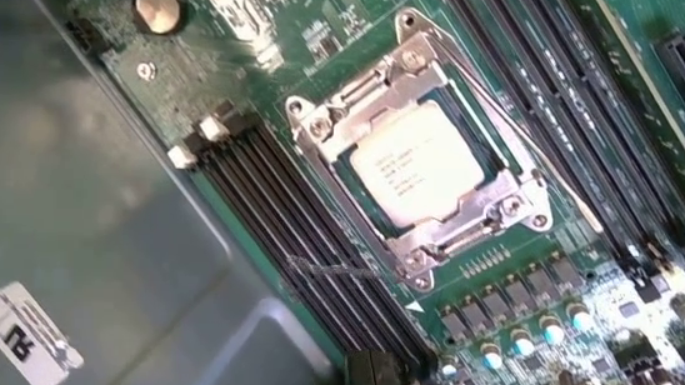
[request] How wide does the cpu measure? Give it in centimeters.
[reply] 4.3 cm
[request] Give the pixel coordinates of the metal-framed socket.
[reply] (310,121)
